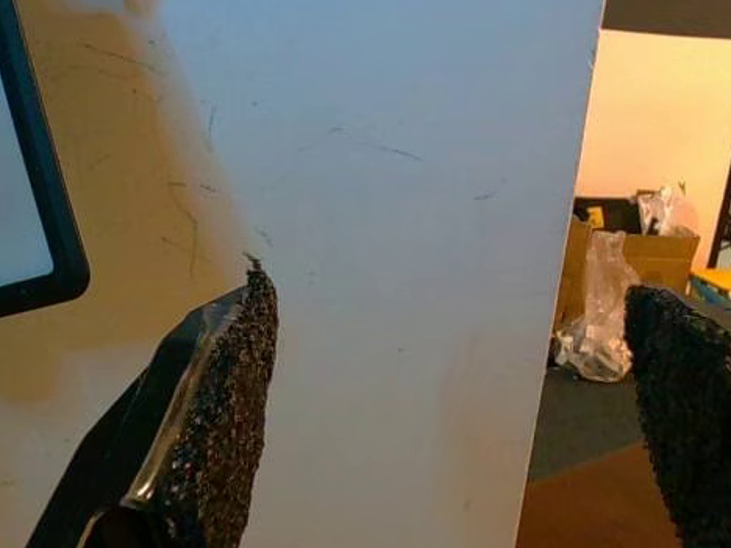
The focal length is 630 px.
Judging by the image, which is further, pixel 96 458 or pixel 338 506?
pixel 338 506

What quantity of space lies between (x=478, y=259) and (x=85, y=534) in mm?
199

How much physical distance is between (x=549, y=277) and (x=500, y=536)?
5.07 inches

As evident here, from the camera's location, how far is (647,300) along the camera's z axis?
0.101 m

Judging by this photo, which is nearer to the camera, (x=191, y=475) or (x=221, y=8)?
(x=191, y=475)

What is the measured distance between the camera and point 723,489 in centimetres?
8.0

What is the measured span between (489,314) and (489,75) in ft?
0.311

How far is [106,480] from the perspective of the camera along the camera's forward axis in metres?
0.071

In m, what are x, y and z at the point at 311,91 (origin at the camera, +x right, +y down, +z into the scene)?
(-0.019, -0.064, 0.222)

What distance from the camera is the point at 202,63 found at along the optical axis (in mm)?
215

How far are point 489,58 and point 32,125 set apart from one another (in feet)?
0.481

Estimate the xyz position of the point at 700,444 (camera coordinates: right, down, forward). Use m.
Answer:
(0.046, 0.023, 0.086)

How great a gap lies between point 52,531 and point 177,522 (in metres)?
0.012

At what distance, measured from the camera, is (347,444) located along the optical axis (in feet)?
0.906

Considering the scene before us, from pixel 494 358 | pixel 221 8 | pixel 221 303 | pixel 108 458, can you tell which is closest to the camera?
pixel 108 458

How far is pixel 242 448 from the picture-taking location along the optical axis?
0.300 feet

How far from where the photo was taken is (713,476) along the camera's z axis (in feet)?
0.269

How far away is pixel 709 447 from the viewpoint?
0.273 ft

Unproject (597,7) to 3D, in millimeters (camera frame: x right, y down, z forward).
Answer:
(83, -95, 218)

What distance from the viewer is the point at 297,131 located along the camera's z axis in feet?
0.743

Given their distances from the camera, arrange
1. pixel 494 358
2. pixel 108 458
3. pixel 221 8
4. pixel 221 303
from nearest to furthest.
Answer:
pixel 108 458 → pixel 221 303 → pixel 221 8 → pixel 494 358

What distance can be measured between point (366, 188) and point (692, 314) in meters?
0.158
